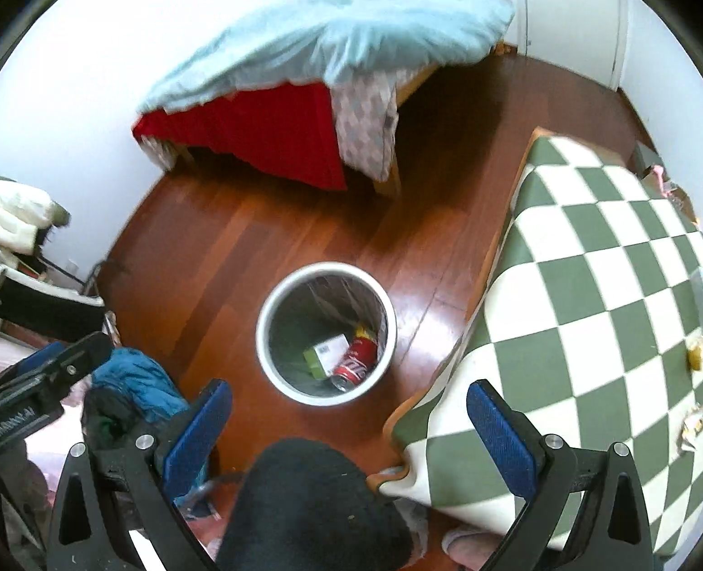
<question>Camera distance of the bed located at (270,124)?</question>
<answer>Roughly 74.5 cm from the viewpoint.</answer>
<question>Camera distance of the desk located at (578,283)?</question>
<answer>Roughly 24.1 cm from the viewpoint.</answer>
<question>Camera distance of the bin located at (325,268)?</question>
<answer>Roughly 51.3 cm from the viewpoint.</answer>
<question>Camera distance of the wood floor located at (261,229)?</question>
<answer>Roughly 100.6 cm from the viewpoint.</answer>
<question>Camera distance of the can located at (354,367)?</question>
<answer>Roughly 52.9 cm from the viewpoint.</answer>
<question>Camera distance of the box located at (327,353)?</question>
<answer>Roughly 57.8 cm from the viewpoint.</answer>
